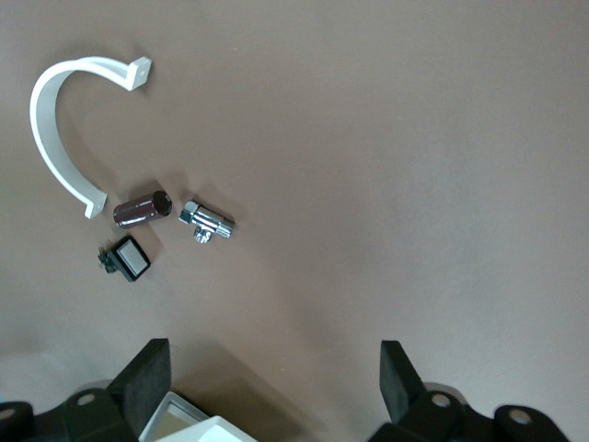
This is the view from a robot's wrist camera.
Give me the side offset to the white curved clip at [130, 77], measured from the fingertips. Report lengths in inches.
Left by 5.5 inches.
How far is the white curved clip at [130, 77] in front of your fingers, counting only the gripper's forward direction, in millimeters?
About 171 millimeters.
